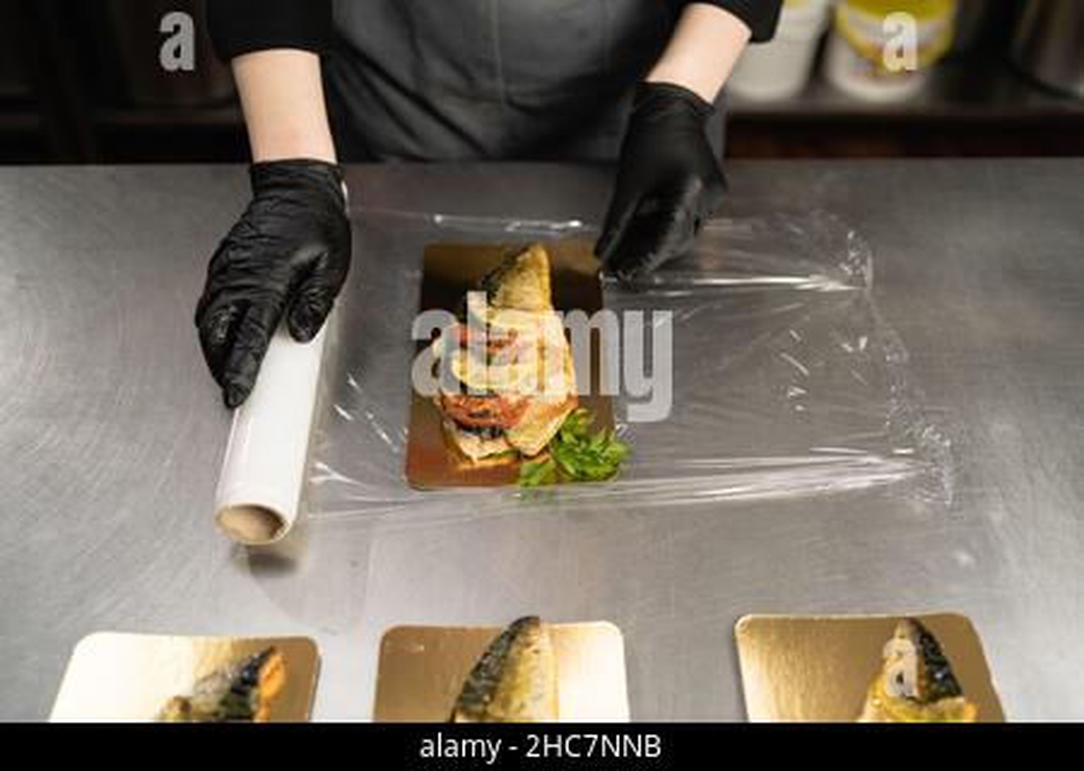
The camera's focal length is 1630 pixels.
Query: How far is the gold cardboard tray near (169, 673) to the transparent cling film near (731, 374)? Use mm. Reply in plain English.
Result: My estimate is 419 mm.
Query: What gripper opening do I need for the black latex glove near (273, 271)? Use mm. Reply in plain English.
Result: Just about 82 mm.
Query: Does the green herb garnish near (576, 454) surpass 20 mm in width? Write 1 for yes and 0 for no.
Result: 1
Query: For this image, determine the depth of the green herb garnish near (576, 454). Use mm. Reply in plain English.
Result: That's 1044 mm.
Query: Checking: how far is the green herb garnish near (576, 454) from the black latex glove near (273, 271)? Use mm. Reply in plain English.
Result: About 231 mm, straight-line.
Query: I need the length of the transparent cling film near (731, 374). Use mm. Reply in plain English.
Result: Approximately 394 mm.
